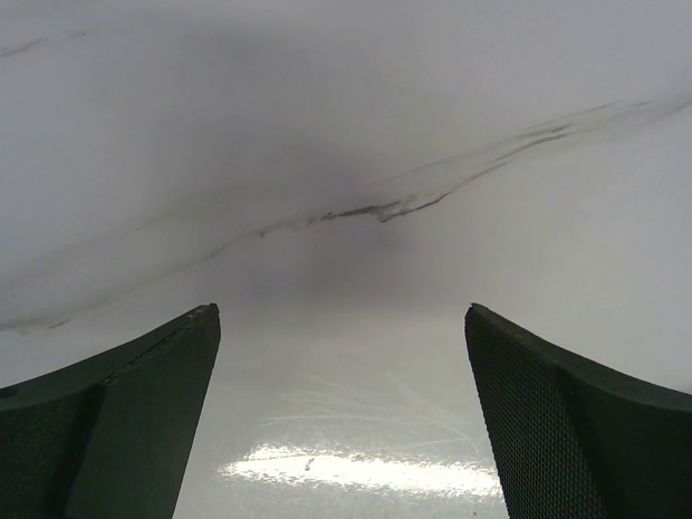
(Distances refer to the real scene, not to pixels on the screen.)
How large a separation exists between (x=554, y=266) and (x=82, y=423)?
0.186 meters

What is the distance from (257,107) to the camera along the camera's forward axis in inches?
6.67

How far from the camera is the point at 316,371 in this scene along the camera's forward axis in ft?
0.592

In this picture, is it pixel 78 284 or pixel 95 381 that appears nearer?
pixel 95 381

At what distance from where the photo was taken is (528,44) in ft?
0.614

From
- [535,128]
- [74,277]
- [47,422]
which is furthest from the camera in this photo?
[535,128]

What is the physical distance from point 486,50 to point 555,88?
0.036 m

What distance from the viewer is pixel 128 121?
162 millimetres

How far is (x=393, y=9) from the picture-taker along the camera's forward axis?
0.176 m

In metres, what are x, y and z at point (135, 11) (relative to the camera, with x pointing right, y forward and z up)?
(-0.078, 0.159, 0.092)

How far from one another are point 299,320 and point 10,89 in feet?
0.444

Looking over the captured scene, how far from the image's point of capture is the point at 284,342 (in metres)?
0.177

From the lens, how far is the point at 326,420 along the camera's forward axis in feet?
0.599

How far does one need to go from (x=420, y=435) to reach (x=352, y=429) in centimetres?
3.1

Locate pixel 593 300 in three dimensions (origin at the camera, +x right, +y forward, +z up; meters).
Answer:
(0.114, 0.201, -0.019)

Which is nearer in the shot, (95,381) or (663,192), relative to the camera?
(95,381)

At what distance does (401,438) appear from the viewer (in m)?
0.189

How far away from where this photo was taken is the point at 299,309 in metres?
0.178

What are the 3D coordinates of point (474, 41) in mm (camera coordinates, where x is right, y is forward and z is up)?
(54, 183, 92)

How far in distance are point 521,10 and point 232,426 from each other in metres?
0.213

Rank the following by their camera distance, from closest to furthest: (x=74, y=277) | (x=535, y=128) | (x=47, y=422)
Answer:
(x=47, y=422), (x=74, y=277), (x=535, y=128)

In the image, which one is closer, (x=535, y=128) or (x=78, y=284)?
(x=78, y=284)

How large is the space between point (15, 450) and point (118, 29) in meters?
0.153
